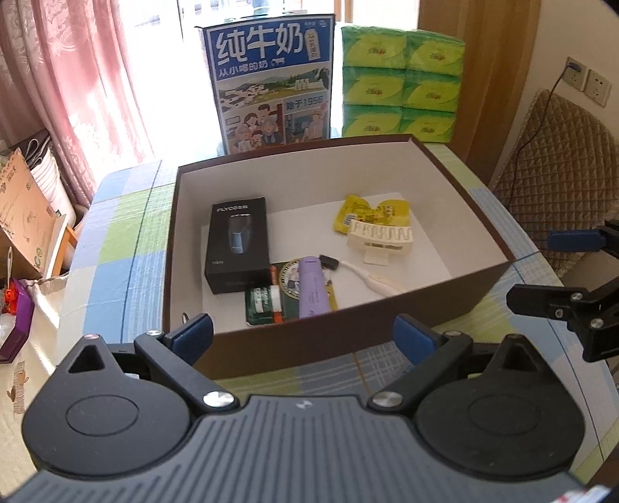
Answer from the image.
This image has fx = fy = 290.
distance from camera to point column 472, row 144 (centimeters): 78
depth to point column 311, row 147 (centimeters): 37
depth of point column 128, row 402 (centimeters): 5
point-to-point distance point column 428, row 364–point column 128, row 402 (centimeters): 8
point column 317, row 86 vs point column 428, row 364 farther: point column 317, row 86
